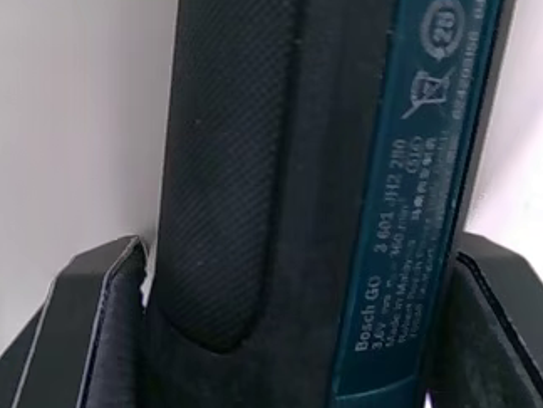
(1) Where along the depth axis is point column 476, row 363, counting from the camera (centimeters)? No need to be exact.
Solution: 7 centimeters
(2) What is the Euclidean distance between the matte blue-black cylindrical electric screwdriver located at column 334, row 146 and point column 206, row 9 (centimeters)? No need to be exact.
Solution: 2 centimeters
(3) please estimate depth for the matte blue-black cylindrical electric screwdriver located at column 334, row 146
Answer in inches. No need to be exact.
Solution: 3 inches
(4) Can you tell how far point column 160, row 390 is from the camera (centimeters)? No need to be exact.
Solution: 8 centimeters
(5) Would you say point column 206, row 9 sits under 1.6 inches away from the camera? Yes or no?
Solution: No
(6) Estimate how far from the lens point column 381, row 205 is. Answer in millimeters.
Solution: 68 millimeters
